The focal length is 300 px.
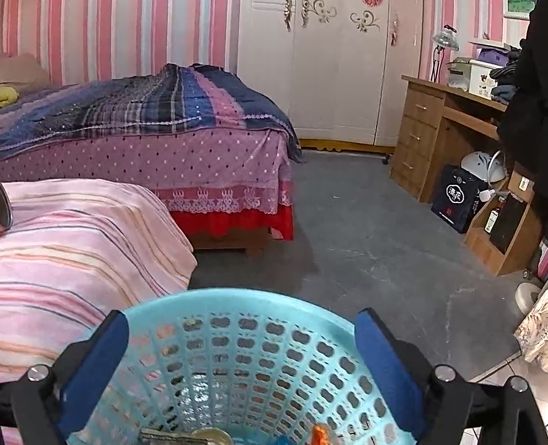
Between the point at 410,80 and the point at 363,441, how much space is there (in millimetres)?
1991

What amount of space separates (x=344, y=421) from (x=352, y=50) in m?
2.44

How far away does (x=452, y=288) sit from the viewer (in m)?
1.05

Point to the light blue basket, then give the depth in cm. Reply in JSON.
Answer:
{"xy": [239, 301], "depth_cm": 23.8}

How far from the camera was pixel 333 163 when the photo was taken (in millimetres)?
2164

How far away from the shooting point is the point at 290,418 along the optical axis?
0.28 m

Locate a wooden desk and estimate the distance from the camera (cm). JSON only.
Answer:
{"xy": [435, 130], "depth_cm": 153.5}

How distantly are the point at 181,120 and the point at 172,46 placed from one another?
6.709 ft

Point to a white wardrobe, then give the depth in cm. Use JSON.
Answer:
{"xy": [327, 28], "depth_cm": 191.3}

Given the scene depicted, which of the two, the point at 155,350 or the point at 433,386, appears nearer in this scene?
the point at 433,386

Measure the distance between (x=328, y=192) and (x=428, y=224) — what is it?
60.0 centimetres

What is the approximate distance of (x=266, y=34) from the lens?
1.86 m

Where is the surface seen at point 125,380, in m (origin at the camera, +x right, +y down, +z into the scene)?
(-0.119, 0.132, 0.202)

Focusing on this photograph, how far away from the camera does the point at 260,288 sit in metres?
0.96

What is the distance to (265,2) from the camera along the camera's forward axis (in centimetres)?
172.6

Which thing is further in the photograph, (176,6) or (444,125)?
(176,6)

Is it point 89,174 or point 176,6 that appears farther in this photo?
point 176,6

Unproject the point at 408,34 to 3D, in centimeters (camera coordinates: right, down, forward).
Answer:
(119.4, -158.6, 201.7)

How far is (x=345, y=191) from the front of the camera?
174.4cm

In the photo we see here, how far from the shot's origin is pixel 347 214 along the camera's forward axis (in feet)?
4.86
